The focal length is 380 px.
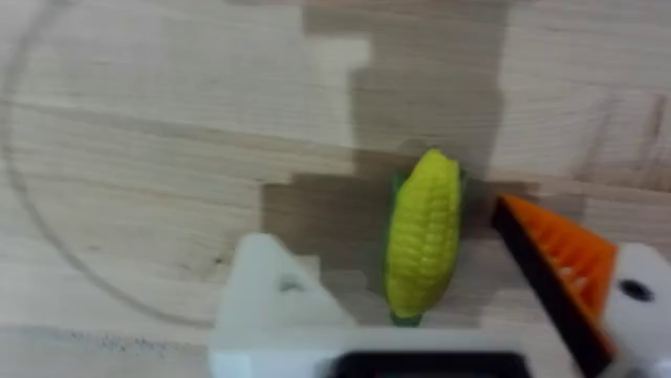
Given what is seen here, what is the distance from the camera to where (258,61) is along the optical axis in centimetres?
17.2

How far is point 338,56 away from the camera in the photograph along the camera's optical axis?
0.171 meters

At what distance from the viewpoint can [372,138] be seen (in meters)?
0.186

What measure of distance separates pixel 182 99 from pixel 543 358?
26.1 cm

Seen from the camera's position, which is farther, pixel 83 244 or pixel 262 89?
pixel 83 244

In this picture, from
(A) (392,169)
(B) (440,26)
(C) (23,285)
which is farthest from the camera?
(C) (23,285)

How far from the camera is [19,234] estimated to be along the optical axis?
207 mm

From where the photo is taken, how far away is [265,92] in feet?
0.582

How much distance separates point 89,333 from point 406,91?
0.235 meters

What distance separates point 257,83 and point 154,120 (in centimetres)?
5.3

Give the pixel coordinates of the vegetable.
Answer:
[421, 233]

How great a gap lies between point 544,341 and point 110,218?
0.265 m

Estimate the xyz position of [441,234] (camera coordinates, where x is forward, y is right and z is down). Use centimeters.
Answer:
(17.4, 5.0, 1.9)

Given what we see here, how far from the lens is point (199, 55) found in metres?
0.171

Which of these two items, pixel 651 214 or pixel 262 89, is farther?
pixel 651 214

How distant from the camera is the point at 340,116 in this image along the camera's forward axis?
18.2 centimetres

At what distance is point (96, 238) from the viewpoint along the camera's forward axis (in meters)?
0.208

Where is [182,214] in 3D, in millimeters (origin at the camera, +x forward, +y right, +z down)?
(203, -79, 12)
